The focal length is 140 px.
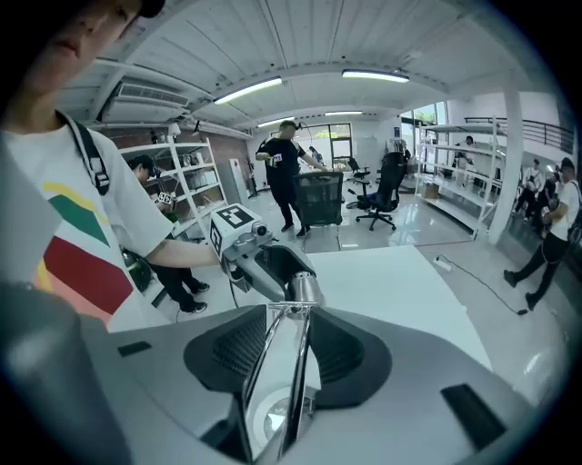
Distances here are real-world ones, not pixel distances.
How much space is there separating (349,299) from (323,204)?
1.13m

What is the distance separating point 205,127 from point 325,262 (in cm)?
378.9

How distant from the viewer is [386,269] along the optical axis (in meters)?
0.39

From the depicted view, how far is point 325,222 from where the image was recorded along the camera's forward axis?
145.1cm

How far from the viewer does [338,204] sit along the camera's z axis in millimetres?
1306

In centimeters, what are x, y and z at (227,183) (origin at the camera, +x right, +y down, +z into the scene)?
(-154.9, -139.9, 324.8)

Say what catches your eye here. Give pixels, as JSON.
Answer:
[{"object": "rods", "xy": [300, 363]}]

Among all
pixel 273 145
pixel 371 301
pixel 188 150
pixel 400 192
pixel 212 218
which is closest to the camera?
pixel 212 218

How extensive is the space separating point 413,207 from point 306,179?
2824mm

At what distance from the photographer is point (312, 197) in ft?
4.33

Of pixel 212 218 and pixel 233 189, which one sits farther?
pixel 233 189

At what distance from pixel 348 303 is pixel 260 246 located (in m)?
0.28

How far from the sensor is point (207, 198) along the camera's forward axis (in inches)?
109.94

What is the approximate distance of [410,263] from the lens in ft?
1.25

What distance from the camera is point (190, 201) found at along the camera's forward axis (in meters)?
1.88

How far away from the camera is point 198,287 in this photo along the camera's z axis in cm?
136.7

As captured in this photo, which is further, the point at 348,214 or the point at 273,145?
the point at 348,214

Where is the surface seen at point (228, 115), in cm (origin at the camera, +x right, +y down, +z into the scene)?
(-155.2, -320.9, 273.4)
